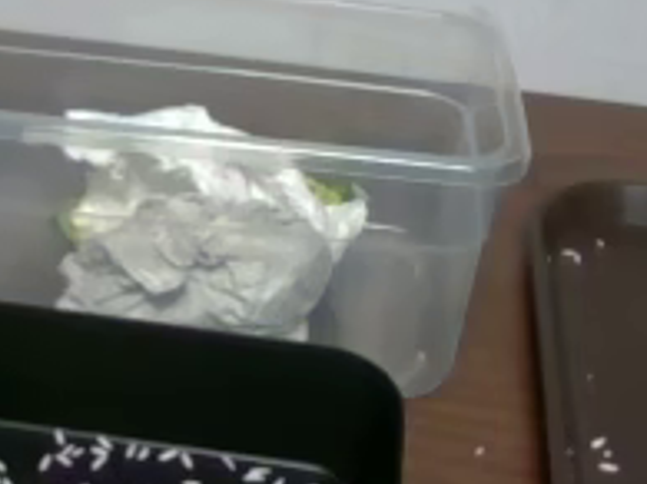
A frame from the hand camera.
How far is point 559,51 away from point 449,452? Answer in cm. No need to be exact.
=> 31 cm.
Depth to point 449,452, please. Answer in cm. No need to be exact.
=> 35 cm.
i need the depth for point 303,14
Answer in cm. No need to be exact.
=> 42 cm.
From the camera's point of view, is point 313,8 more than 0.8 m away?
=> No.
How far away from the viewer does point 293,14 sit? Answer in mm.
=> 423 mm.
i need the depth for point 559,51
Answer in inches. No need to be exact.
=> 23 in.
